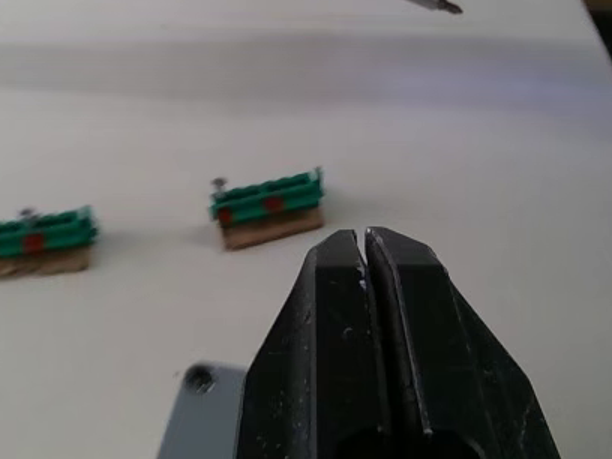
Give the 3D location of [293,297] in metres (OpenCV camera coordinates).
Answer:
(-0.002, 0.009, 0.078)

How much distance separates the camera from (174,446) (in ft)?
0.473

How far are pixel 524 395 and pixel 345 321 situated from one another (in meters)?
0.021

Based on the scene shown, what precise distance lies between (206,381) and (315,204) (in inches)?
4.45

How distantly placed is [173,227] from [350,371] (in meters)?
0.201

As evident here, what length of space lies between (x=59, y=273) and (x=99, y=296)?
0.021 m

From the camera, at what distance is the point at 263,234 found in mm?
248

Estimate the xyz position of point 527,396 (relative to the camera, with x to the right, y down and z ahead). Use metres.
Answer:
(0.024, 0.018, 0.065)

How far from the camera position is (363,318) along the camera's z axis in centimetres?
7.0

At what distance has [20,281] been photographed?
237 mm

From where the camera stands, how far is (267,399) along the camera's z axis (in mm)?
64

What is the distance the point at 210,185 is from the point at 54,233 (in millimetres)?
70

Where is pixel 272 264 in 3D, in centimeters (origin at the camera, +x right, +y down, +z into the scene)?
(-1.4, 1.4, 24.3)

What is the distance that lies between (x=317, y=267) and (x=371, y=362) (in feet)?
0.054

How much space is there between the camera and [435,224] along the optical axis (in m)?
0.257

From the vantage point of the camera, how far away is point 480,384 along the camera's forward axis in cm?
6.4

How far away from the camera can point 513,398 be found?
0.065 m

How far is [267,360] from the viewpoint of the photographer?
69 millimetres
